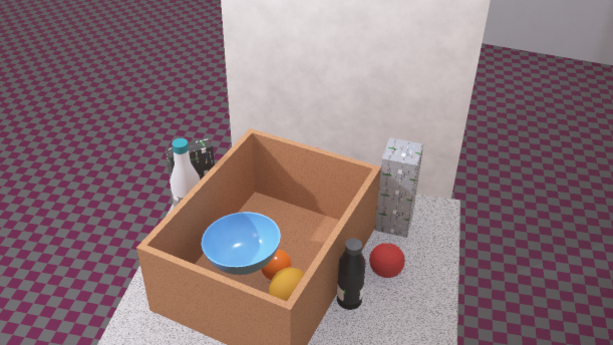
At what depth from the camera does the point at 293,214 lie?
144.4 centimetres

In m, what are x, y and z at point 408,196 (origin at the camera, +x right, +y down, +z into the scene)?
(0.204, 0.047, 1.325)

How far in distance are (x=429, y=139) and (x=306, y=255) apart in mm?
618

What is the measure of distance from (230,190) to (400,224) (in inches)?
14.32

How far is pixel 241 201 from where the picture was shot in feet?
4.741

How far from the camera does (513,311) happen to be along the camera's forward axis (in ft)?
7.086

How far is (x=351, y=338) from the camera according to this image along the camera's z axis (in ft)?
3.921

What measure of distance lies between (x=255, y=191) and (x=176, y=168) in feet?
0.846

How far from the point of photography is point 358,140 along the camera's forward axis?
6.062ft

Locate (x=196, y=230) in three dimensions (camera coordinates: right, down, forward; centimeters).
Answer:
(-21.8, 11.4, 128.7)

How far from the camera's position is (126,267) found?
2.276 metres

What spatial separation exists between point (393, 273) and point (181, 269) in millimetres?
420

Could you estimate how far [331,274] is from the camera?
1.195 meters

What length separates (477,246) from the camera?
2.385 metres

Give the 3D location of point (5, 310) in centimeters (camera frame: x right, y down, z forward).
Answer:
(-99.3, 45.6, 211.9)

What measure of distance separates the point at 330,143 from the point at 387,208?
544 mm

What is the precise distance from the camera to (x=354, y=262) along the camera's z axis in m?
1.173

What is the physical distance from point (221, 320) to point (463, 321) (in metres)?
1.198
